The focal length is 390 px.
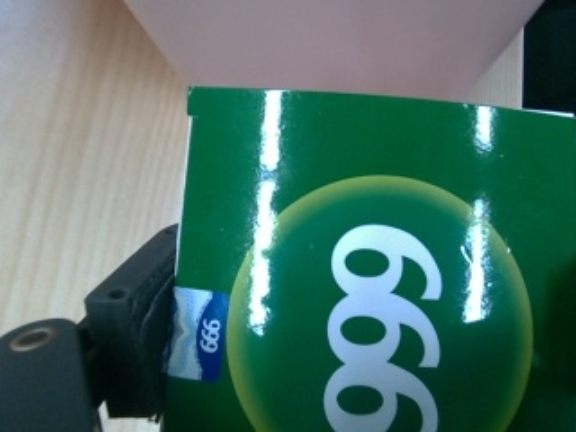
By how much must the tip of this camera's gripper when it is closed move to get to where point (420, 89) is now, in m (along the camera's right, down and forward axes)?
(0.040, -0.065, 0.061)

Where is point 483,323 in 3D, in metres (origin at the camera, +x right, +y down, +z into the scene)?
(0.037, 0.020, 0.071)

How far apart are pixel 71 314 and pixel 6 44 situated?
0.164m

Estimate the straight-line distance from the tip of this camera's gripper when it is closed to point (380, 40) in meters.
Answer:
0.083

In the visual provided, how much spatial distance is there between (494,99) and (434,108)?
0.560ft

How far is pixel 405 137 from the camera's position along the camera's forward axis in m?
0.075

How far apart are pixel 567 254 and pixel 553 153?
0.79 inches

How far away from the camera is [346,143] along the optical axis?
76mm

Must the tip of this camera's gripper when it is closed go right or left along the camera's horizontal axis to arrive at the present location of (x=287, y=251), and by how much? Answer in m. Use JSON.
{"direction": "left", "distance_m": 0.020}

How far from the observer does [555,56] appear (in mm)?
239

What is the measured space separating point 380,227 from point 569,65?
25.3cm

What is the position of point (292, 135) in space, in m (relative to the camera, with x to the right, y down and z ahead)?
(0.001, -0.016, 0.077)

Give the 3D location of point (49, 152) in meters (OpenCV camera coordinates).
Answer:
(-0.131, -0.035, 0.228)

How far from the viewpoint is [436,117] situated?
0.245ft

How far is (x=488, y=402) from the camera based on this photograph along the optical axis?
0.229ft

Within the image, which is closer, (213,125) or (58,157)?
(213,125)

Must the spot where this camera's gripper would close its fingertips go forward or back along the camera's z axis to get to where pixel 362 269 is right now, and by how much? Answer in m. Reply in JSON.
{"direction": "back", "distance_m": 0.038}

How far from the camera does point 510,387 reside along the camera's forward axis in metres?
0.070

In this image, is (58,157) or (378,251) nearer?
(378,251)

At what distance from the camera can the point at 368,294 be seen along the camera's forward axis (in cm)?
7.3

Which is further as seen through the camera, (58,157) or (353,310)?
(58,157)

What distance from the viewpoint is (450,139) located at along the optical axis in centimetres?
7.4

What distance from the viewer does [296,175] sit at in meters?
0.076

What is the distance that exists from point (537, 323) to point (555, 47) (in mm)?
249

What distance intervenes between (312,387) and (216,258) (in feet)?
0.100
